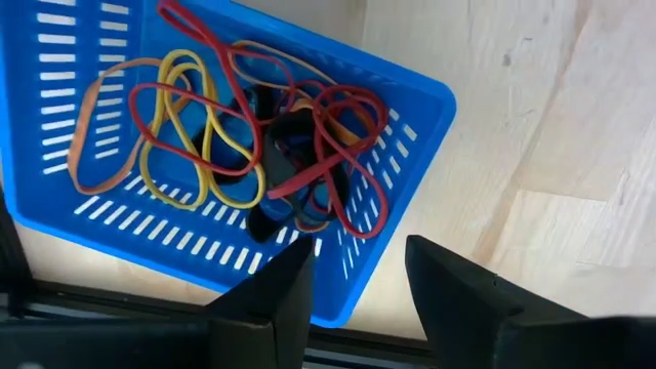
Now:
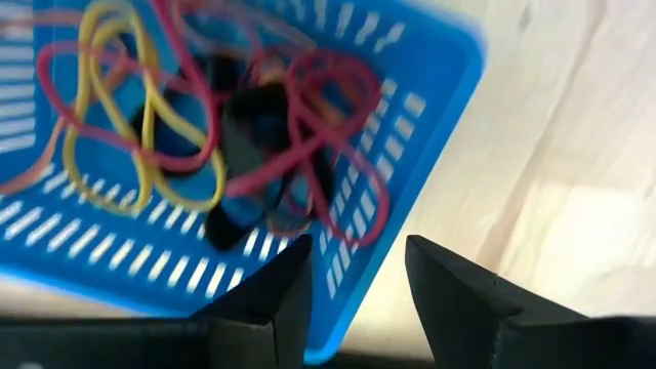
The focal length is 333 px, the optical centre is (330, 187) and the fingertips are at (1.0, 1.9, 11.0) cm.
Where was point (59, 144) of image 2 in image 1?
[138, 154]
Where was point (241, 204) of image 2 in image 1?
[275, 205]
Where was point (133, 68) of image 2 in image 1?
[198, 97]
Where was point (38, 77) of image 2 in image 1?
[128, 106]
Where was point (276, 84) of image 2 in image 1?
[305, 111]
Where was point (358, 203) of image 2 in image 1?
[366, 206]
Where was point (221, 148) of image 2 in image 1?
[262, 161]
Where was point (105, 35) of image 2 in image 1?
[177, 73]
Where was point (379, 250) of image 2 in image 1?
[380, 243]
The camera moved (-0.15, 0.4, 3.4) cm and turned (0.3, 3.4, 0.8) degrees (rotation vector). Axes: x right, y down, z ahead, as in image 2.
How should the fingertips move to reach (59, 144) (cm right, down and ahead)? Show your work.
Match in image 1: (138, 154)
Lens distortion: small
With the camera's turn undone = (138, 154) rotated by (-0.3, -3.4, -0.8) degrees = (110, 157)
Shift in x = 110 − 59 = 51 px
Pixels from centre = 110 − 330 = -220 px
Depth = (focal length × move right − pixels from centre × move ahead) / shift = (333 × (-0.15) − (-220) × 3.4) / 51 = (-49.95 − (-748)) / 51 = 698.05 / 51 = 13.7 cm
Right of the camera ≈ -11.3 cm
Down from the camera ≈ -1.8 cm
Offset = (right, down, depth) − fingertips = (-11.3, -1.8, 13.7) − (1.0, 1.9, 11.0) = (-12.3, -3.7, 2.7) cm
Is that point where the fingertips would close? no
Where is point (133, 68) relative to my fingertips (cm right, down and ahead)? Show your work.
Match in image 1: (198, 97)
Lens distortion: small
With the camera's turn undone = (198, 97) rotated by (-0.3, -3.4, -0.8) degrees = (173, 99)
Shift in x = 173 − 133 = 40 px
Pixels from centre = 173 − 330 = -157 px
Depth = (focal length × move right − pixels from centre × move ahead) / shift = (333 × (-0.15) − (-157) × 3.4) / 40 = (-49.95 − (-533.8)) / 40 = 483.85 / 40 = 12.1 cm
Right of the camera ≈ -7.3 cm
Down from the camera ≈ -4.4 cm
Offset = (right, down, depth) − fingertips = (-7.3, -4.4, 12.1) − (1.0, 1.9, 11.0) = (-8.3, -6.3, 1.1) cm
Is that point where the fingertips would close? no
